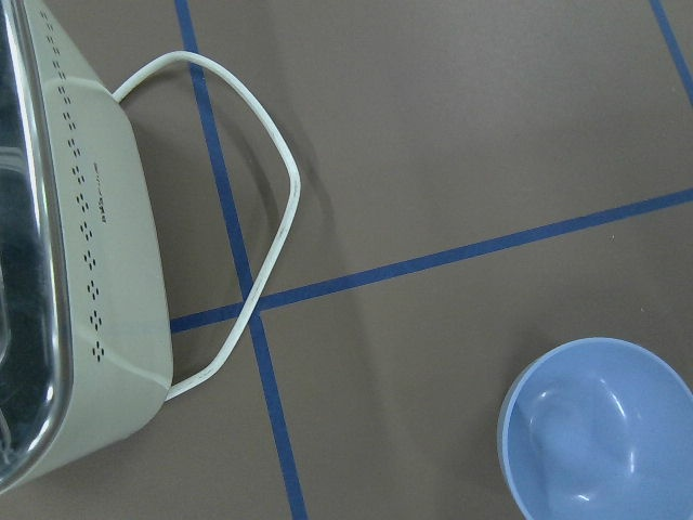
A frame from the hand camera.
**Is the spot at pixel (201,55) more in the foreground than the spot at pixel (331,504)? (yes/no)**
No.

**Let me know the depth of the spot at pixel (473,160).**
Approximately 40.0 centimeters.

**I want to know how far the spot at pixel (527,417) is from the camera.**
Approximately 35.8 centimeters.

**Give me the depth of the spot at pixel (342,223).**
Approximately 38.3 centimeters.

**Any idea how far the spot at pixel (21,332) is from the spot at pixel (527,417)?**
Approximately 31.6 centimeters.

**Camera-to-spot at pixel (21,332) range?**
Approximately 17.9 centimeters.

